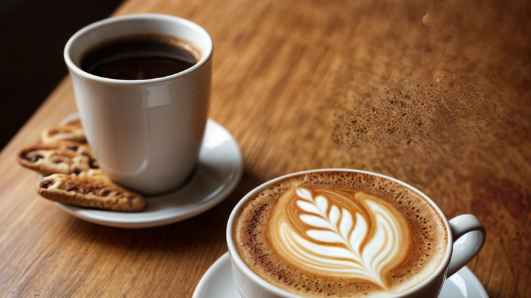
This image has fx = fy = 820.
Say whether the biscotti cookie at pixel (x=90, y=191) is located less than 24 in from the camera that shot this.
yes
Say whether the white saucer at pixel (x=186, y=196) is located less than 10 in from the camera that shot this.
no
Say whether the white ceramic cup at pixel (x=143, y=107) is located less than 26 in from the camera that shot this.
yes
Say whether pixel (x=215, y=239) is located less than 10 in from the camera that shot this.
no
Say whether pixel (x=35, y=224) is located less than 38 in from the camera that shot this.
yes
Say whether the cup rim at pixel (x=129, y=18) is located less than 10 in from the camera that shot this.
no
Depth reading at pixel (x=114, y=26)? Measure in inches.
20.4
